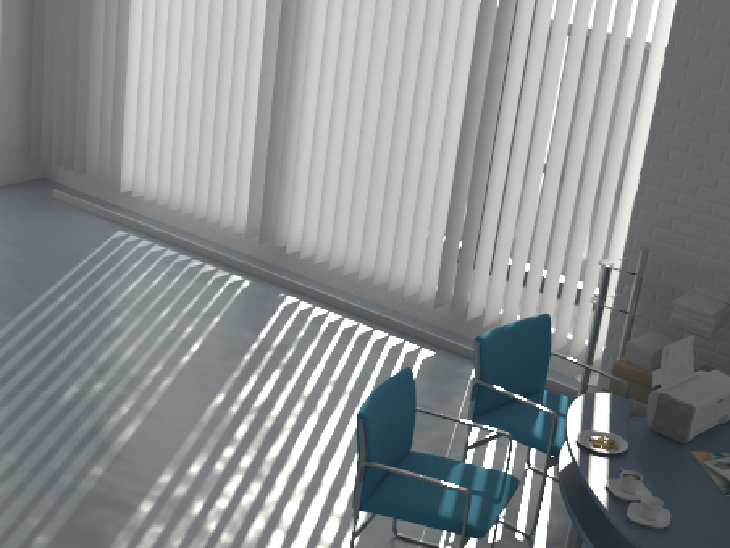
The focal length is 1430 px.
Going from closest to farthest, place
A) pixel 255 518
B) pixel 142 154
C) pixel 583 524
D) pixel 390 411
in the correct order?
pixel 583 524, pixel 390 411, pixel 255 518, pixel 142 154

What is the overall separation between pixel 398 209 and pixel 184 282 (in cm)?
124

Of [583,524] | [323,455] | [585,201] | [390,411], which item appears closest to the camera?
[583,524]

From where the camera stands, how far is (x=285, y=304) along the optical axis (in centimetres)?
769

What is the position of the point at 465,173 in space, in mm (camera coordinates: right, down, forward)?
(507, -498, 7285)

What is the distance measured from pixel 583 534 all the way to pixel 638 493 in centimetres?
20

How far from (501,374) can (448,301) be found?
1.78 m

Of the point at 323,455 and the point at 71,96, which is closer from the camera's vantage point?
the point at 323,455

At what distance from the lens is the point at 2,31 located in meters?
8.72

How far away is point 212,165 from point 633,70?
262 cm

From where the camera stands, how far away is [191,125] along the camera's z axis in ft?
27.1

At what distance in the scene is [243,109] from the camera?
26.1 ft

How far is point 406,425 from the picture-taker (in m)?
5.23

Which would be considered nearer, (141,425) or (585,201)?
(141,425)

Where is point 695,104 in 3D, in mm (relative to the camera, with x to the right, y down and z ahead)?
(1437, -732, 6349)

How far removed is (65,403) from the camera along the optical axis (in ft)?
20.5

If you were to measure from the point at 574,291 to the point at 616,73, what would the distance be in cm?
107

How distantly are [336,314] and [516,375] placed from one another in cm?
195

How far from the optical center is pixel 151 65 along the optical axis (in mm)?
8427

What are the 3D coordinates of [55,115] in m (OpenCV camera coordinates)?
(-1.90, -0.97, 8.88)

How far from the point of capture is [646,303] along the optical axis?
6374 mm

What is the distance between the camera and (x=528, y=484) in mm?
6047

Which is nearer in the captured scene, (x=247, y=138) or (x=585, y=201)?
(x=585, y=201)
